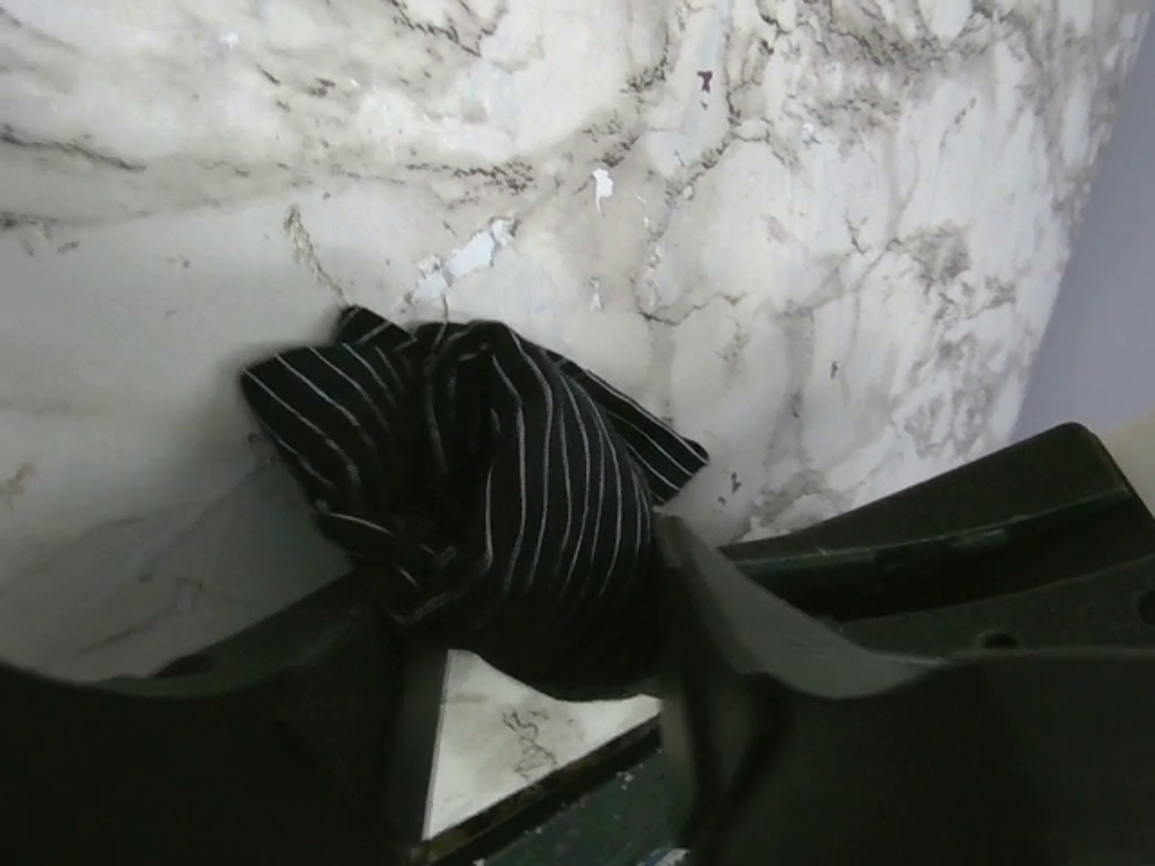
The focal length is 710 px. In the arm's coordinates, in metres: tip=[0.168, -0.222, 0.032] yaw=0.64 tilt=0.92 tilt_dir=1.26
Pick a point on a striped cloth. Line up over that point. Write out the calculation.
Striped cloth: at (479, 473)
Spot straight below the gripper: (551, 531)
Gap right in the picture: about -0.020 m
Gap up in the picture: about 0.021 m
Picture right, in the arm's axes = (cos(yaw), sin(yaw)) = (cos(0.64), sin(0.64)) = (0.802, 0.597)
Picture up, in the arm's axes = (-sin(yaw), cos(yaw)) = (-0.597, 0.802)
Move = gap right * picture right + gap up * picture up = -0.020 * (0.802, 0.597) + 0.021 * (-0.597, 0.802) = (-0.029, 0.005) m
New position = tip + move = (0.168, -0.222) + (-0.029, 0.005) = (0.139, -0.217) m
Distance to move = sqrt((-0.029)^2 + 0.005^2) = 0.029 m
Lined up before the move (within 0.02 m)? 0.029 >= 0.02, so no
